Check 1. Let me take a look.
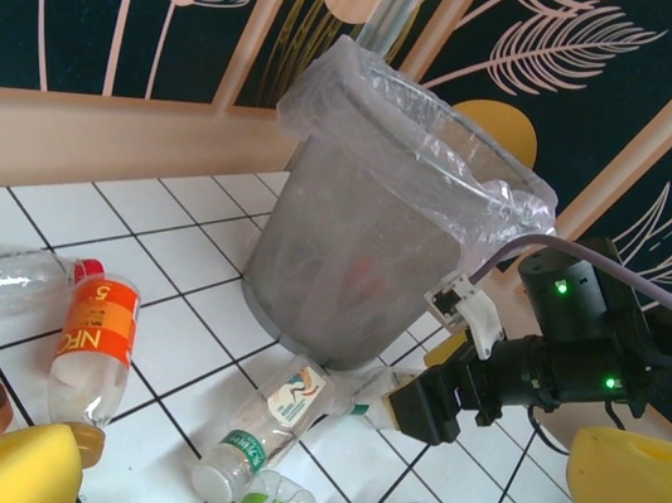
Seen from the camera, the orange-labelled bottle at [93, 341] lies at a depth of 38.0cm.
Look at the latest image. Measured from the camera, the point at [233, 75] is 68.8cm away.
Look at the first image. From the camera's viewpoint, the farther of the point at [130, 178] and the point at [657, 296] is the point at [130, 178].
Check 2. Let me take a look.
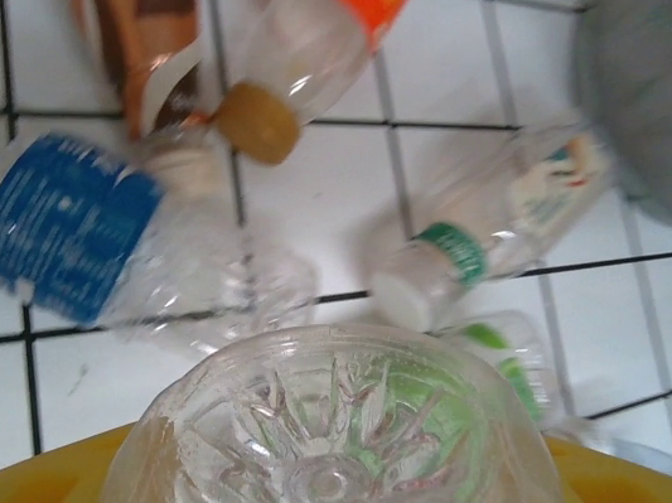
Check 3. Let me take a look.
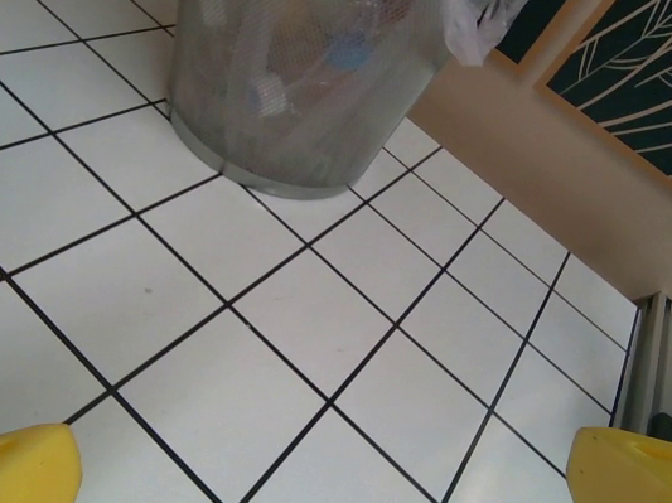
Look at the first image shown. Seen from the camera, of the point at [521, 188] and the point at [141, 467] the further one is the point at [521, 188].
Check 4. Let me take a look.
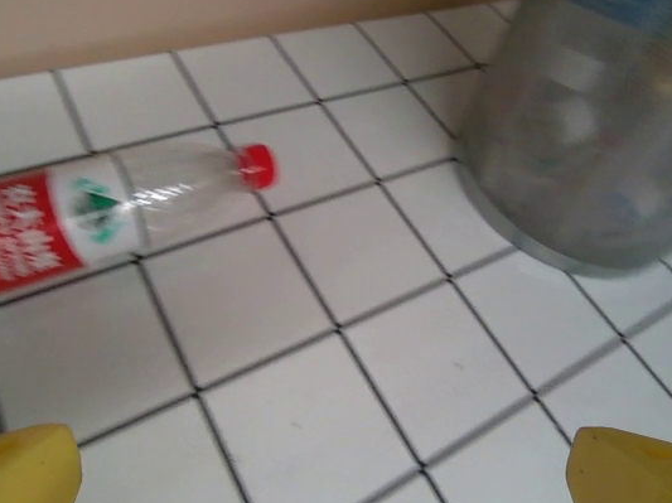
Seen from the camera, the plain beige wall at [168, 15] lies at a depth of 42.8cm.
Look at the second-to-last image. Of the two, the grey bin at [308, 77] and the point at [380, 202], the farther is the point at [380, 202].
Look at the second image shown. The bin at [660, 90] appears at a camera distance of 33.1cm.
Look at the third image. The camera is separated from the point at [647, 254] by 62.9cm.
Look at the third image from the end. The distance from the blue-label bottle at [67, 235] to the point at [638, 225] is 39.2cm.
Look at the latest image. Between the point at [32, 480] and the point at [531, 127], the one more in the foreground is the point at [32, 480].
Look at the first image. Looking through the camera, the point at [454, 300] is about 43.2cm away.
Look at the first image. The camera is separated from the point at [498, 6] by 75.6cm.
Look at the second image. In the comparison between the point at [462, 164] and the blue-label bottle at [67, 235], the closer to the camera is the blue-label bottle at [67, 235].
